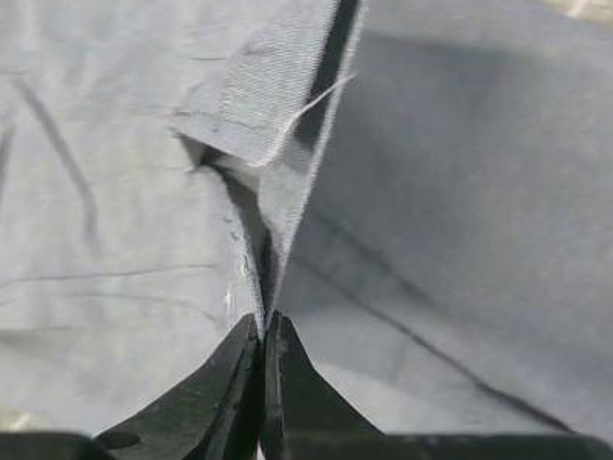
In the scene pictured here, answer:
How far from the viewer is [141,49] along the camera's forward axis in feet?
0.768

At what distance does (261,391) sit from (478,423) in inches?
5.36

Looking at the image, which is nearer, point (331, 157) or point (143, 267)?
point (331, 157)

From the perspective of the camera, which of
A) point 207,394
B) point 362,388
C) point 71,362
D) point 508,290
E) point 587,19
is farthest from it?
point 71,362

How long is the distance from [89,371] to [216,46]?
0.163m

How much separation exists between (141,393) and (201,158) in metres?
0.114

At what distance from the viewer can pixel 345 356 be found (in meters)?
0.228

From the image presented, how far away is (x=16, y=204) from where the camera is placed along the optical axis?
0.276m

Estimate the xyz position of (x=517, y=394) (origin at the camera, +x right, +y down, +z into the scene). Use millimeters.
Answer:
(72, 57, 206)

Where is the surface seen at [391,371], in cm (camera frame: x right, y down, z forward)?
(3.1, 5.2, 22.2)

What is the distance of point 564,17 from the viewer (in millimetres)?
183

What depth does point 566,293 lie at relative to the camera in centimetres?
19.5

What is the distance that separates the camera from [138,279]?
10.22 inches

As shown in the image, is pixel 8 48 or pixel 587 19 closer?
pixel 587 19

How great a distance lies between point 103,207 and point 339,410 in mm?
197

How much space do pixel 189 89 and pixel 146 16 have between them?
0.109ft

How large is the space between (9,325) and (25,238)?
0.165 feet

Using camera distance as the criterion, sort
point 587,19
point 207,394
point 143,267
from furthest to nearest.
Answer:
point 143,267 → point 587,19 → point 207,394

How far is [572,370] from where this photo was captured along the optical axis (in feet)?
0.650

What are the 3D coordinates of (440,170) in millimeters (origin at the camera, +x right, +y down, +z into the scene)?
(44, -19, 203)

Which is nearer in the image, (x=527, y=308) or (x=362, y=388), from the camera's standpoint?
(x=527, y=308)

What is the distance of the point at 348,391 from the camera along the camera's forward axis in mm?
228

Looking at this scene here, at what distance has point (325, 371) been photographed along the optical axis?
0.759ft
